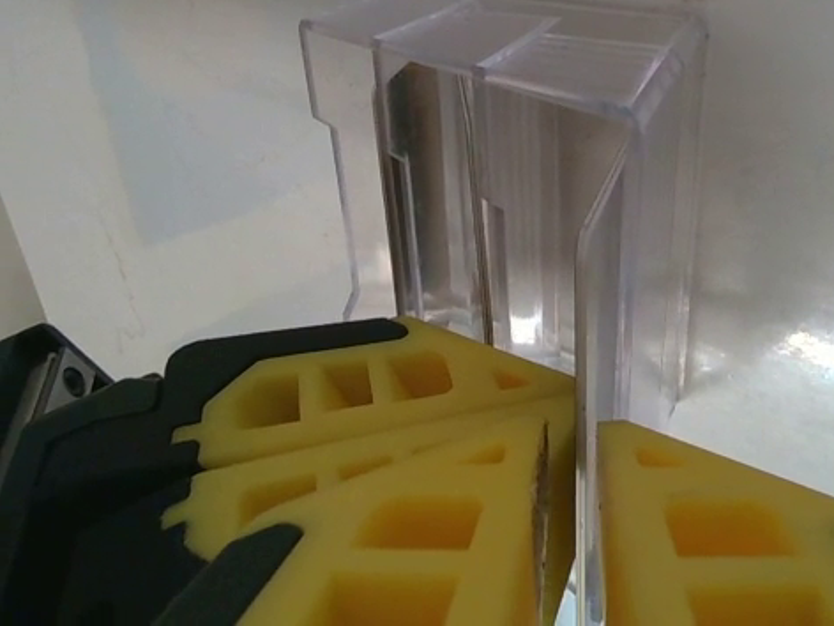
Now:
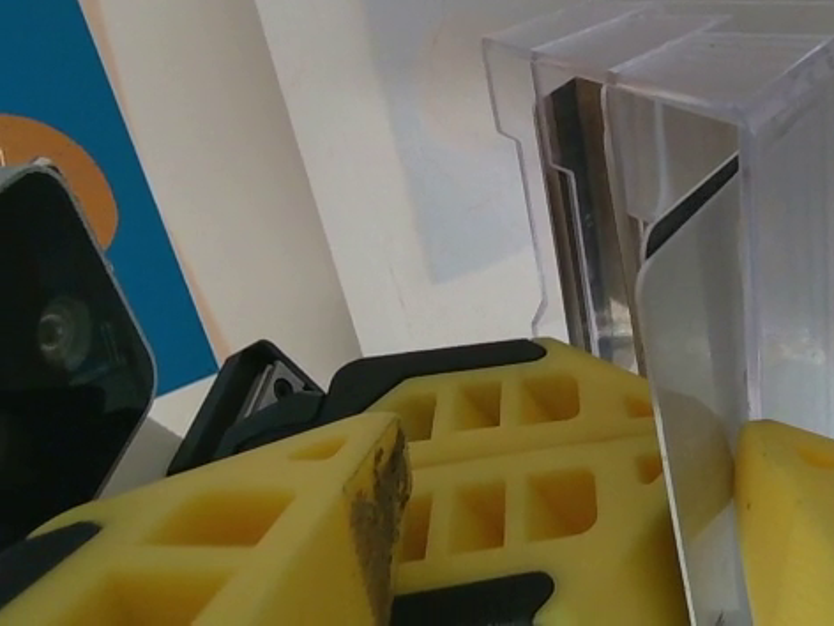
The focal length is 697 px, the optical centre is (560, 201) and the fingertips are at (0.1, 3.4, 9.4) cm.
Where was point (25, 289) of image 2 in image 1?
out of view
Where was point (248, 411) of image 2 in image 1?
[32, 405]
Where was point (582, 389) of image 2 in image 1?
[450, 366]
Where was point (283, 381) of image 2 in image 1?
[72, 370]
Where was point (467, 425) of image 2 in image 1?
[336, 404]
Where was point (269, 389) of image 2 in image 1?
[57, 381]
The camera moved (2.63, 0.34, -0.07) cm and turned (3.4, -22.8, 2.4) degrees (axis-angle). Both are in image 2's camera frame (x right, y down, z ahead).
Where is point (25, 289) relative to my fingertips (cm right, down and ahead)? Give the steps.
In image 1: out of view, so can't triangulate
Depth ≈ 8.9 cm
Right of the camera = (x − centre x) × depth / focal length = (25 − 560) × 8.9 / 697 = -6.8 cm
Down from the camera = (y − centre y) × depth / focal length = (289 − 201) × 8.9 / 697 = 1.1 cm
From the fingertips = (right, down, depth) − fingertips = (-6.8, 1.1, 8.9) − (0.1, 3.4, 9.4) = (-6.9, -2.3, -0.5) cm
Is that point where the fingertips would close? no
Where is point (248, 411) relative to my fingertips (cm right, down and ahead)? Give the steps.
In image 1: (32, 405)
Lens distortion: small
With the camera's turn undone = (32, 405) rotated by (-3.4, 22.8, -2.4) degrees = (384, 424)
Disparity in x = 384 − 248 = 136 px
Pixels from centre = 384 − 560 = -176 px
Depth = (focal length × move right − pixels from centre × move ahead) / disparity = (697 × 2.63 − (-176) × (-0.07)) / 136 = (1833.11 − 12.32) / 136 = 1820.79 / 136 = 13.4 cm
Right of the camera = (x − centre x) × depth / focal length = (248 − 560) × 13.4 / 697 = -6.0 cm
Down from the camera = (y − centre y) × depth / focal length = (411 − 201) × 13.4 / 697 = 4.0 cm
From the fingertips = (right, down, depth) − fingertips = (-6.0, 4.0, 13.4) − (0.1, 3.4, 9.4) = (-6.1, 0.6, 4.0) cm
Is that point where the fingertips would close? no
